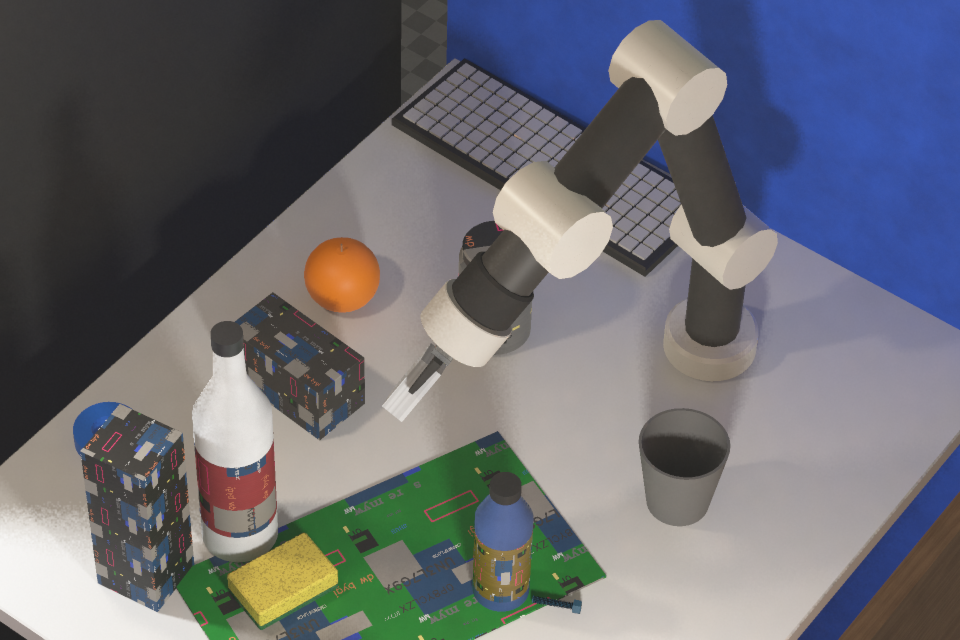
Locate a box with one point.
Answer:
(301,366)

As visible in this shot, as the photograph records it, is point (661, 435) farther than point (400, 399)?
Yes

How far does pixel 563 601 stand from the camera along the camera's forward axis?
282.2cm

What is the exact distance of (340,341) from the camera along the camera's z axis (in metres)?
2.952

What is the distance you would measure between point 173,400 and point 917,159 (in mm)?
805

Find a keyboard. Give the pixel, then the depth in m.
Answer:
(524, 134), 3.237 m

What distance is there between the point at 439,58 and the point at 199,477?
1939 mm

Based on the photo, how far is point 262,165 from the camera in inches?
129.31

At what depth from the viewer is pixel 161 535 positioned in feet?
9.018

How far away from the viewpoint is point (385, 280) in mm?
3110

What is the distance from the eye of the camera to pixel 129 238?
3117 mm

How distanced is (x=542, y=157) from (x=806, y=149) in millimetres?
317

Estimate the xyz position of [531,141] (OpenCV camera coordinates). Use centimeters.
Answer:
(5.8, -19.9, 323.0)

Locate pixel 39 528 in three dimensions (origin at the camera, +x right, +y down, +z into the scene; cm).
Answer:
(-43.9, 20.8, 288.1)

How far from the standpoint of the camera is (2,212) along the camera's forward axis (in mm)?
2888

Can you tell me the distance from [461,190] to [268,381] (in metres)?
0.370

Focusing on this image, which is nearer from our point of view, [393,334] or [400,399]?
[400,399]

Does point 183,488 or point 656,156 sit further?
point 656,156

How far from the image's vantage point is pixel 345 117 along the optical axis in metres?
3.395
